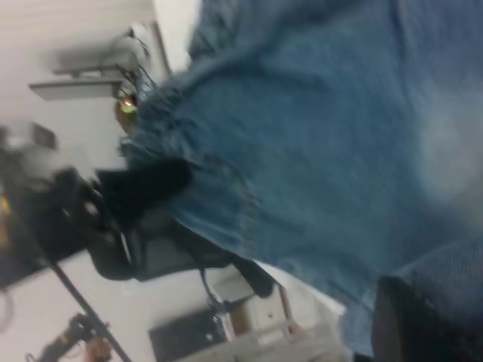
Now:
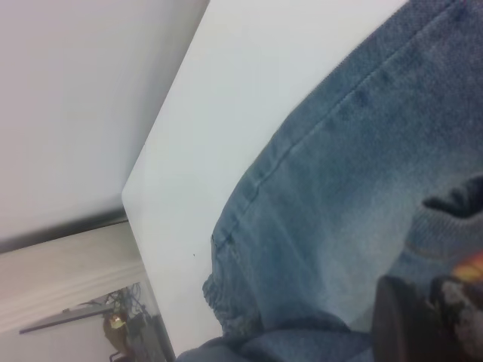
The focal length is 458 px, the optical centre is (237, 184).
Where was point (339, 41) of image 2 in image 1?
out of view
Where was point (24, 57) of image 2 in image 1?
out of view
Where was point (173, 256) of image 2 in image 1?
out of view
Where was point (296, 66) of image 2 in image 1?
out of view
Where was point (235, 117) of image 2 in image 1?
out of view
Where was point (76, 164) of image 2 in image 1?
out of view
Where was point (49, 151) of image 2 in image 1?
out of view
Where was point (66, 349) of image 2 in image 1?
[77, 122]
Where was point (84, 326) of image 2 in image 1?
[96, 104]
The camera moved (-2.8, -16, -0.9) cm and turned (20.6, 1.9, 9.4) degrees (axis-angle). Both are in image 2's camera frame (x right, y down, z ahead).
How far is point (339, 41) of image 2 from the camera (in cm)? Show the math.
In image 1: out of view, so can't triangulate
Depth ≈ 24.0 cm
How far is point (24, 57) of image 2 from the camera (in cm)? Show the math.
In image 1: out of view, so can't triangulate
Depth ≈ 40.5 cm
